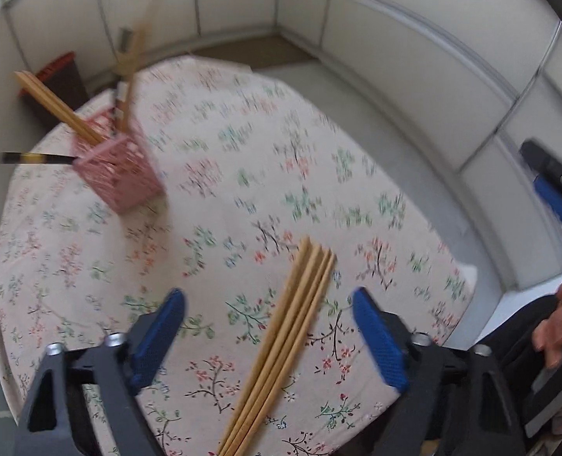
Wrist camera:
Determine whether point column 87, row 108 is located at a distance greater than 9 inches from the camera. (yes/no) Yes.
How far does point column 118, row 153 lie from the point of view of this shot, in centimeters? About 17 centimeters from the camera.
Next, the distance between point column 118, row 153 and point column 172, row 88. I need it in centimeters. They're about 24 centimeters apart.
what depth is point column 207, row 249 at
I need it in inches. Estimated at 9 inches.
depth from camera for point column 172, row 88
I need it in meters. It's about 0.33 meters away.
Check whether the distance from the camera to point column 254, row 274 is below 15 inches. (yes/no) Yes.
